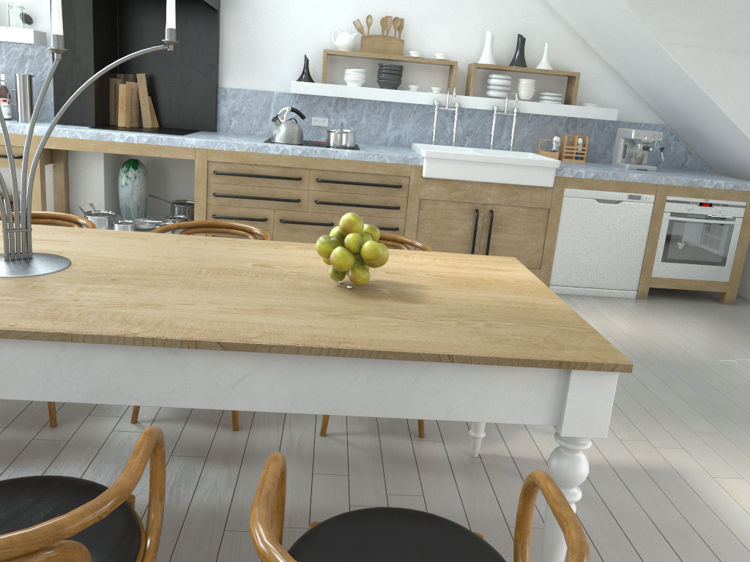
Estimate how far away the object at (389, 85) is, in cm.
536.1
